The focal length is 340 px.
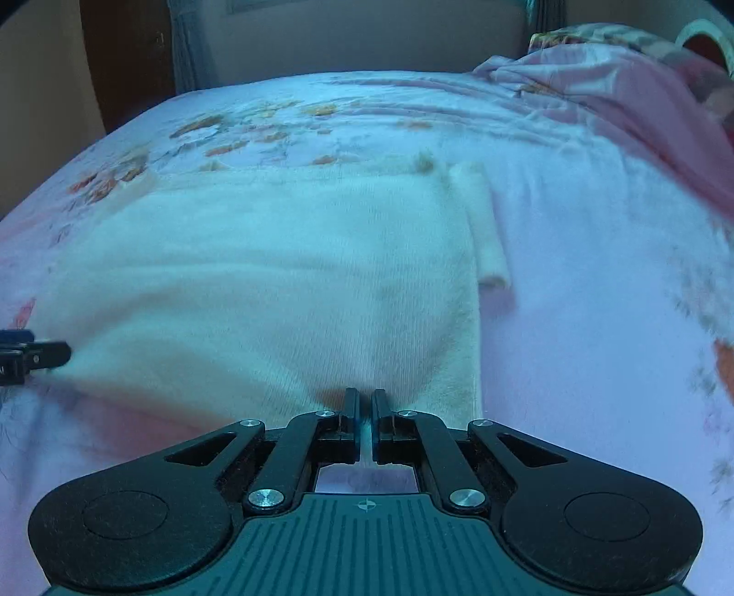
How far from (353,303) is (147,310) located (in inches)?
5.22

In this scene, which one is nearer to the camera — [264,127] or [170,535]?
[170,535]

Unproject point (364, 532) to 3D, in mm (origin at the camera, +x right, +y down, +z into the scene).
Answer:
(0, 36, 49)

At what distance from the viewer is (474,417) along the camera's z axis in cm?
12.8

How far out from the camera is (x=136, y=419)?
14.3 cm

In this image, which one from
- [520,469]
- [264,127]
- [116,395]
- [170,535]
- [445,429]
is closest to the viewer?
[170,535]

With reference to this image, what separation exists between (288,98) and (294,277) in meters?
0.630

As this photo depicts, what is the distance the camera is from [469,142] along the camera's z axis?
1.199ft

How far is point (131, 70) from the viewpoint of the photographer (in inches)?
55.34

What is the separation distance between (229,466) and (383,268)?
158 mm

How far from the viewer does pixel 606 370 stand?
153 mm

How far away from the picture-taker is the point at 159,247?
0.774 feet

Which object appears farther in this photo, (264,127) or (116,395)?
(264,127)

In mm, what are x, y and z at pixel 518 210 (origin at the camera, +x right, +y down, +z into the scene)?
(127, -89, 257)

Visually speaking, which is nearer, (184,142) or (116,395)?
(116,395)

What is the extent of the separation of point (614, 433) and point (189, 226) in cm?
33.1

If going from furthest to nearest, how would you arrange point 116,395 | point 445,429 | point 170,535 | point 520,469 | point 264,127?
1. point 264,127
2. point 116,395
3. point 445,429
4. point 520,469
5. point 170,535

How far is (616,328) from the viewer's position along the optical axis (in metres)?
0.172

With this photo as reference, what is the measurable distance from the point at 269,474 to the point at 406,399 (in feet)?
0.279

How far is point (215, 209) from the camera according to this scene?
0.278 meters

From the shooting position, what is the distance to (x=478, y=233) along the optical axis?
0.224 m

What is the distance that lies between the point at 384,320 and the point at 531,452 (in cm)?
11.5

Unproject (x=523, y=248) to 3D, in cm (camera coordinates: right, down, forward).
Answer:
(11.2, -4.8, 22.3)
